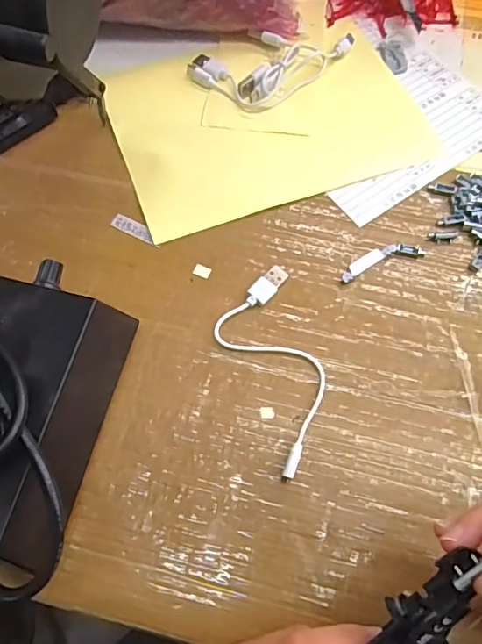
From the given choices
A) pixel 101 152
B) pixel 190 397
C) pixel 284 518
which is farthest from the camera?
pixel 101 152

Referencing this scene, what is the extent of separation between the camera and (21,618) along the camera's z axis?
809mm

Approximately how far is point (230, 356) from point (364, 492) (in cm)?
10.4

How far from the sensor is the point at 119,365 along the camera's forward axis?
0.946ft

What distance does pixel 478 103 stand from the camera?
0.39 meters

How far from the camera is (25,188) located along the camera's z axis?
357 millimetres

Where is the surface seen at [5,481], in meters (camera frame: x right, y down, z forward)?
(-0.102, 0.069, 0.224)

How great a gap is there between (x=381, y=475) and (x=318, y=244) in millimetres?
147

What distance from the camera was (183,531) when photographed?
265mm

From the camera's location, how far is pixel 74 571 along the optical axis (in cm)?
25.7

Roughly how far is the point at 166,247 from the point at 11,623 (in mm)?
726

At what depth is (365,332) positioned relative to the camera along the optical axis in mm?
311

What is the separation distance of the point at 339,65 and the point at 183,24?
0.12 metres

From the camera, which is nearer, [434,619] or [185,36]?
[434,619]

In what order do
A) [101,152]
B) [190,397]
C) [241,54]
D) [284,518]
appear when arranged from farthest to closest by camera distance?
[241,54]
[101,152]
[190,397]
[284,518]

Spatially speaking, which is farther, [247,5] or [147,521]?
[247,5]

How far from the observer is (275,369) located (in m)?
0.30

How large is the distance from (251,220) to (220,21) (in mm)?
170

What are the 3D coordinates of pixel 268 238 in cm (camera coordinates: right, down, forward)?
(1.8, -5.5, 33.6)

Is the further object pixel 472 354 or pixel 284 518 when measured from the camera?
pixel 472 354

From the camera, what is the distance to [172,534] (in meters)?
0.27

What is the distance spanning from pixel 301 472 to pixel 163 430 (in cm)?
7.9

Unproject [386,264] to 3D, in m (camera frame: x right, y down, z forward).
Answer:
(0.094, -0.037, 0.332)
